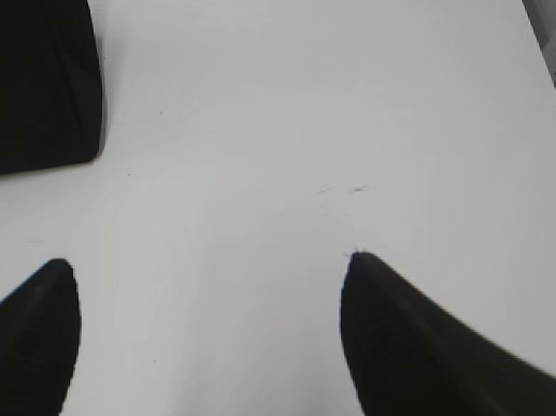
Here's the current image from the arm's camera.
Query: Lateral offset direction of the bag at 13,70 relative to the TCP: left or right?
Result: left
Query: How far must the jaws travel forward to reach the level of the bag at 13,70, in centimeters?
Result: 24.3
